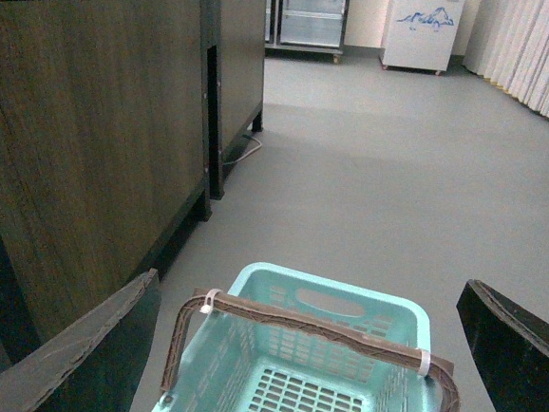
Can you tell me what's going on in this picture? A light teal plastic basket with a brown wrapped handle sits low in the view, between two dark gripper fingers, in a room with a grey floor and dark wood-look panels on the left.
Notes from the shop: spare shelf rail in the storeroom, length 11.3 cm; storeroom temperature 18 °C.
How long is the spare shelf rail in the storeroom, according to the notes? 11.3 cm
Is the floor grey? Yes, the floor is grey.
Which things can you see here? I can see a plastic basket with a wrapped handle, dark wood-look panels, a grey floor, a pale cable, a glass-fronted cabinet, a white box-like unit on casters, a pale pleated curtain or screen, and two dark gripper fingers.
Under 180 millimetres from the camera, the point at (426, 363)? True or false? false
